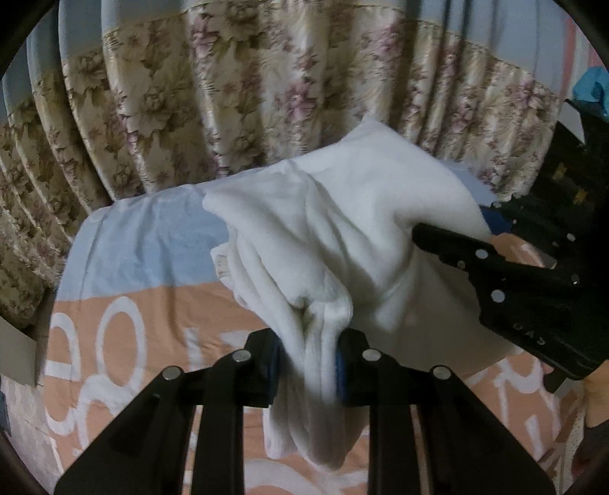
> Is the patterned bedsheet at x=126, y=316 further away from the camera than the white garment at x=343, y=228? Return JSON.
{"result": true}
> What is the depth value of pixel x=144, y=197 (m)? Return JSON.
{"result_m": 0.402}
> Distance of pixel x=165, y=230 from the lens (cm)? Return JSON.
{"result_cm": 35.4}
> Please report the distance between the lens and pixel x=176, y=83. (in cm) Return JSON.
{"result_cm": 43.9}
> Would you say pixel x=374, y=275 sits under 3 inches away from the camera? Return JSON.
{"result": false}
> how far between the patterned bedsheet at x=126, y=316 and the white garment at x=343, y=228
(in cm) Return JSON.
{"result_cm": 32.3}
